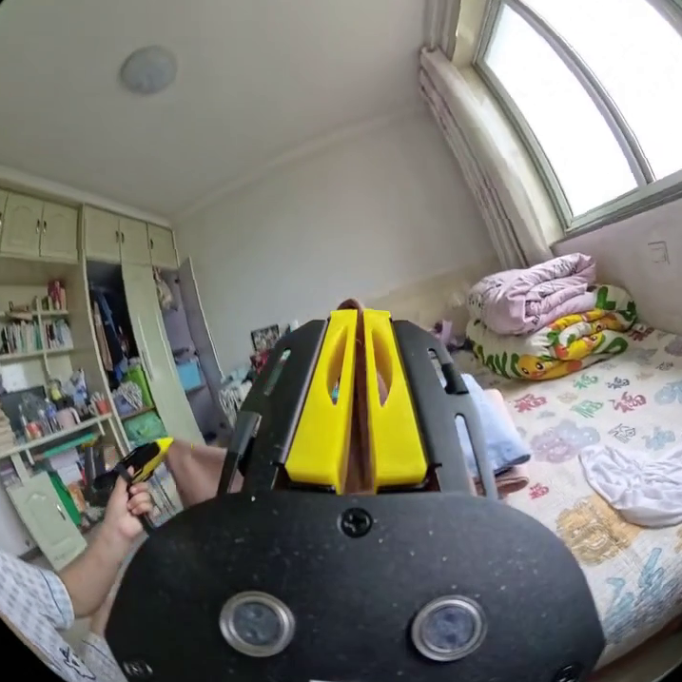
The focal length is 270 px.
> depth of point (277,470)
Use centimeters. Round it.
Approximately 6 cm.
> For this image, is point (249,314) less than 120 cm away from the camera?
nope
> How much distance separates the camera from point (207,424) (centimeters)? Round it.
Point (207,424) sits about 307 cm away.
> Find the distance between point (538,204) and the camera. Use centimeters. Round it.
The camera is 152 cm from point (538,204).
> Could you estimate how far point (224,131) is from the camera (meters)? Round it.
That's 2.00 m.
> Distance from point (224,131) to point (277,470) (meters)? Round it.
Close to 3.05 m.
